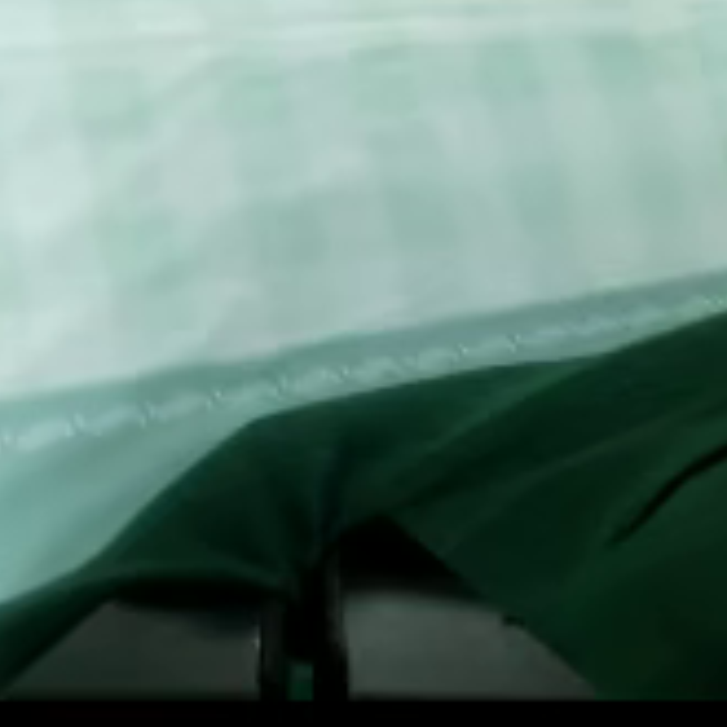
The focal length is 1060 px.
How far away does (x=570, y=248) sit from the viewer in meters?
0.604

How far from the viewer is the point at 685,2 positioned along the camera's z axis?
26.25 inches

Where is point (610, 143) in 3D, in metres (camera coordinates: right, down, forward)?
(0.145, -0.130, 0.628)

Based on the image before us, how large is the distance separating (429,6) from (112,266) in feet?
0.797

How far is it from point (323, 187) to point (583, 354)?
0.562ft

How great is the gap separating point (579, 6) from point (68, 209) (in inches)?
13.09

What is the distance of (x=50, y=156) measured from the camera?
0.522 meters

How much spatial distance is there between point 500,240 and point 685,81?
0.171 metres

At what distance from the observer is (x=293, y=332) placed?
543 mm

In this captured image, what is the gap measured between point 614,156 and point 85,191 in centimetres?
30.6

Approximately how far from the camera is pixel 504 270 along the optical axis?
588 mm

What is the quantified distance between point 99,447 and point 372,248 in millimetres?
178

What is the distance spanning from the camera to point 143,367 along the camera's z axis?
1.689 ft

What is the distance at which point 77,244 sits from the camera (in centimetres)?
51.7

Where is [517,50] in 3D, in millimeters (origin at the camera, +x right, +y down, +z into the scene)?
(90, -183, 621)

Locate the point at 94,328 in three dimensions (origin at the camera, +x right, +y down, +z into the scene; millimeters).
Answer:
(-131, -17, 511)

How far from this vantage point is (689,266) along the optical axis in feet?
2.058

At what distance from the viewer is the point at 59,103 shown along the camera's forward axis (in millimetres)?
529
